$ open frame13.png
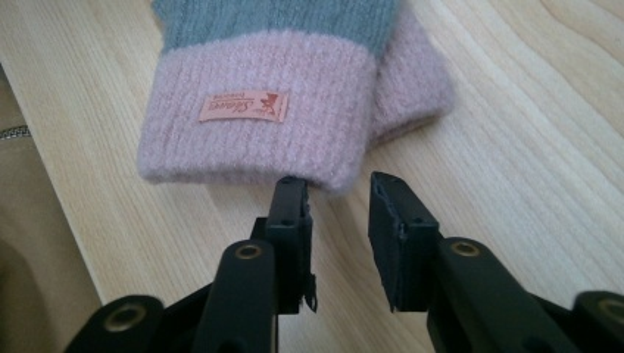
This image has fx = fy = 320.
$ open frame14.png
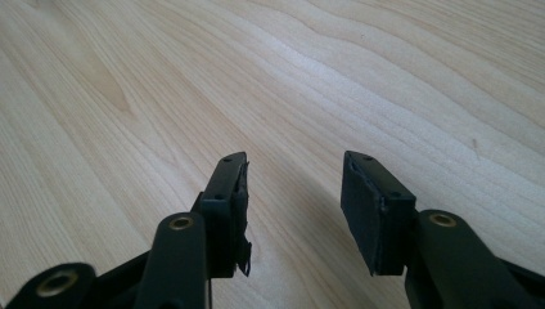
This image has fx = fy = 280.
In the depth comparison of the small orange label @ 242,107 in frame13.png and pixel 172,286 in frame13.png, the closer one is the small orange label @ 242,107 in frame13.png.
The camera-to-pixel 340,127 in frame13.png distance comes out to 0.11m.
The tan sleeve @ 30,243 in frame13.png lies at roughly 0.16m from the camera.
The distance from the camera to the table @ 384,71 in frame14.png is 0.14m.
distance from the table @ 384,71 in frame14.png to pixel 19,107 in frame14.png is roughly 0.24m
